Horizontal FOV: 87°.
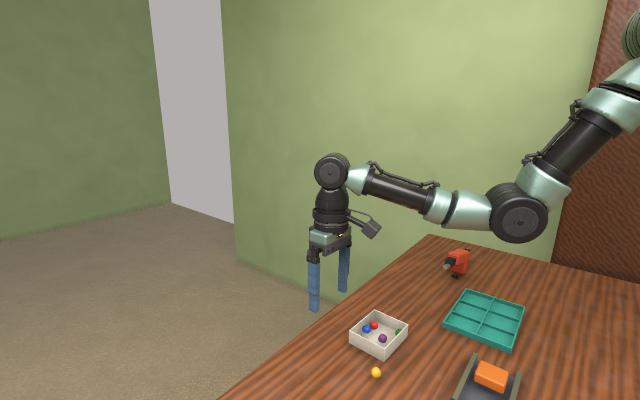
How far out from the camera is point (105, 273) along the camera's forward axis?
9.351 feet

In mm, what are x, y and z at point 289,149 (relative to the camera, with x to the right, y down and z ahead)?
(-220, -364, 2426)

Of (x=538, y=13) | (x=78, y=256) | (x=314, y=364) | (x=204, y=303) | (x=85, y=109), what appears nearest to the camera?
(x=314, y=364)

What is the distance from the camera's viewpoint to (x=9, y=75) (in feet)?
10.811

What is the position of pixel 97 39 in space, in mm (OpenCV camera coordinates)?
(-2519, -1817, 3813)

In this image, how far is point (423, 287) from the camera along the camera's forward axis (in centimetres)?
119.8

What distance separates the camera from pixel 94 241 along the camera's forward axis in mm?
3495

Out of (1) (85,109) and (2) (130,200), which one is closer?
(1) (85,109)

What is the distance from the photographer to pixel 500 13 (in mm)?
1483

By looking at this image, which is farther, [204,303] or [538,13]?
[204,303]

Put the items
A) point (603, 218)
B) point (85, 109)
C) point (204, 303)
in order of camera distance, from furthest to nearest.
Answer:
point (85, 109) > point (204, 303) > point (603, 218)

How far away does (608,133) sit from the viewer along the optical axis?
1.493 ft

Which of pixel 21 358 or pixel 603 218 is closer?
pixel 603 218

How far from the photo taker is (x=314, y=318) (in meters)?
2.288

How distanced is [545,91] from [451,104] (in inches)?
15.46

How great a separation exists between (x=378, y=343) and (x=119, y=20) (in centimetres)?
466.5

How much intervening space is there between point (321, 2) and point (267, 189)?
1.343m

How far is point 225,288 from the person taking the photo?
8.672 feet

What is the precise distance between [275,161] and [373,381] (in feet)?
6.385

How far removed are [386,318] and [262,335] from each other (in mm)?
1365

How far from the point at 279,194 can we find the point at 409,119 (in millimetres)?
1167

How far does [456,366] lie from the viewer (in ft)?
2.748

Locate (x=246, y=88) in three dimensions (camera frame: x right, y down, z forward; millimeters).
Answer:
(-560, -849, 2565)
